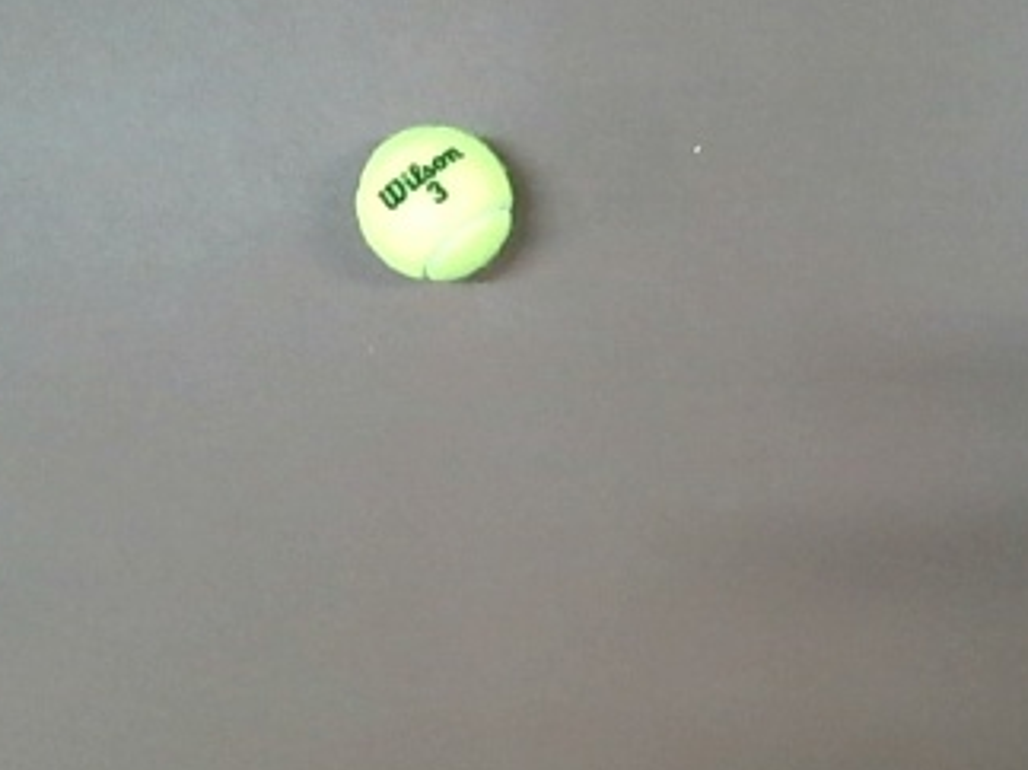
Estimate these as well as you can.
What gripper opening do I need for the ball at <434, 202> (millimeters)? Answer: about 66 mm
